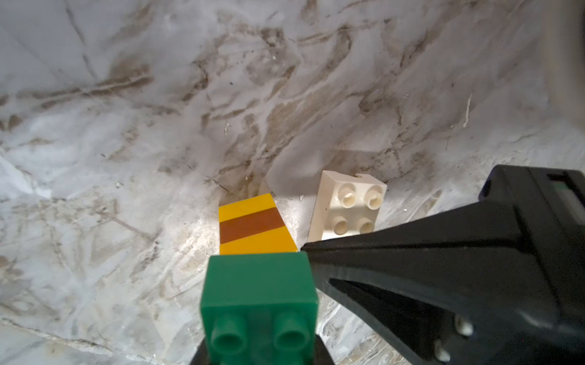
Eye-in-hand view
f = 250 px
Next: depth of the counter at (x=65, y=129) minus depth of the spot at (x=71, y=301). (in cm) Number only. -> -2.5
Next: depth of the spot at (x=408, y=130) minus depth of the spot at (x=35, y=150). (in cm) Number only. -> 5.4
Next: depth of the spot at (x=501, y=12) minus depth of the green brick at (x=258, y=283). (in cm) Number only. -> 8.8
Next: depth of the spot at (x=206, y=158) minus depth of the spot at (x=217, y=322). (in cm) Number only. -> 7.3
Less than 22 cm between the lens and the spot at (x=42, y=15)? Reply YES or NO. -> YES
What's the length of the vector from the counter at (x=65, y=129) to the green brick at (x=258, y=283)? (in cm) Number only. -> 12.1
